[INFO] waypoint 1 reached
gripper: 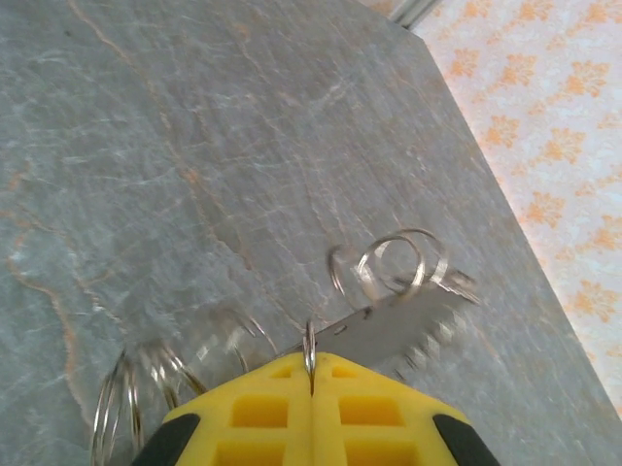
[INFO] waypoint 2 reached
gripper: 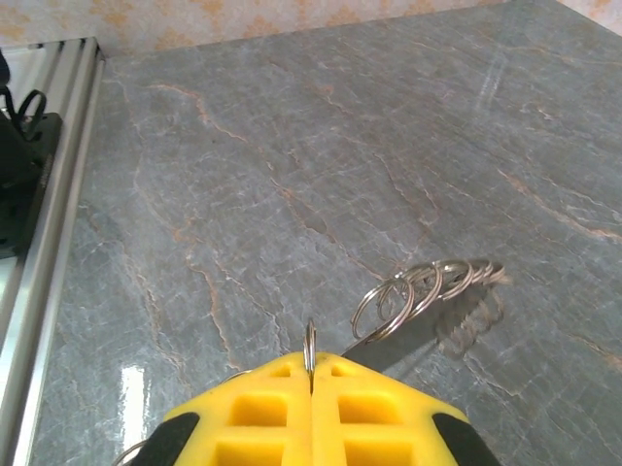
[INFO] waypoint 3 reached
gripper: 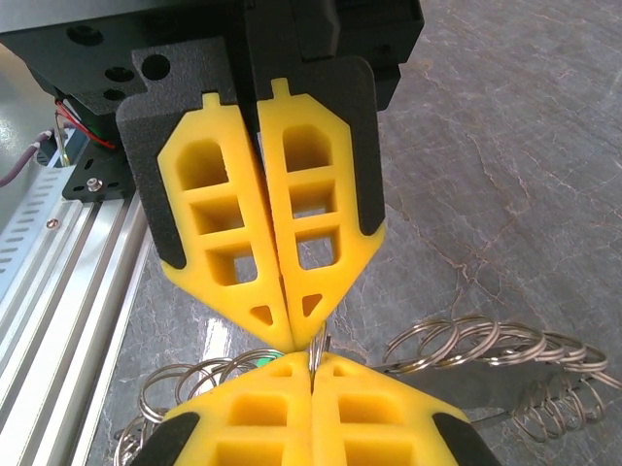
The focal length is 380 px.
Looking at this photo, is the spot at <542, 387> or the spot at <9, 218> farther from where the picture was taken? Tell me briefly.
The spot at <9, 218> is the more distant one.
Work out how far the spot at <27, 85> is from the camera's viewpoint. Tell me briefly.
It's 0.528 metres away.
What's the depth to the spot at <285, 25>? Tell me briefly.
0.080 metres from the camera.
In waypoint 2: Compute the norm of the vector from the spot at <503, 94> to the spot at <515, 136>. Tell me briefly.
That's roughly 0.081 metres.
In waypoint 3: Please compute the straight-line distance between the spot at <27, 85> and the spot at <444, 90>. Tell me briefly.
The distance is about 0.559 metres.
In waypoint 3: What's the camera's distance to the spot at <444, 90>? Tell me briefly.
That's 0.397 metres.
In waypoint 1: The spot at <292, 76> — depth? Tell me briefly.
0.364 metres from the camera.
